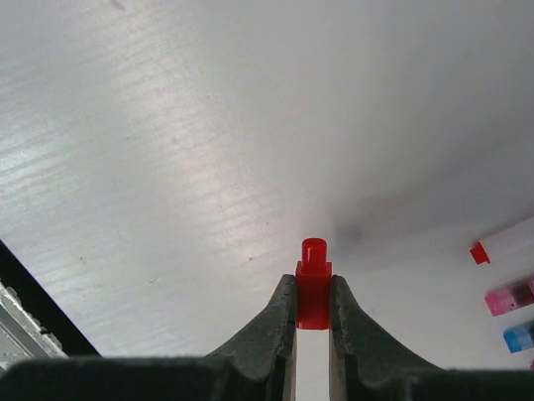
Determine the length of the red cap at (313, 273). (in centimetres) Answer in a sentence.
It's 3.3 centimeters long.

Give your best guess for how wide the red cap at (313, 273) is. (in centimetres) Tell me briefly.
The red cap at (313, 273): about 1.1 centimeters.

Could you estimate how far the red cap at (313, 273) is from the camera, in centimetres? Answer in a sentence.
It's about 13.9 centimeters away.

